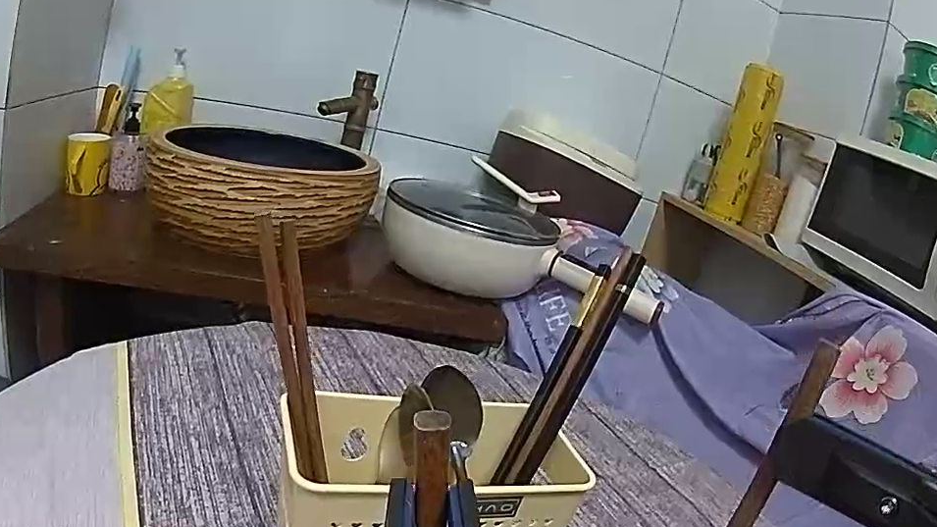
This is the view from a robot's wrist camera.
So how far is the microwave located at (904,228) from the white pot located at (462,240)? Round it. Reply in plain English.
My estimate is 30 in.
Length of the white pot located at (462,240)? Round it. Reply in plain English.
Looks like 10 in.
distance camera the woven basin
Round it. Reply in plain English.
30 in or so.
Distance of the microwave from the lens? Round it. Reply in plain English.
Roughly 30 in from the viewpoint.
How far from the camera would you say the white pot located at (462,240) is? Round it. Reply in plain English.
It's about 33 in away.
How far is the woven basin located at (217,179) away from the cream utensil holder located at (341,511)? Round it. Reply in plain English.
Best guess: 25 in.
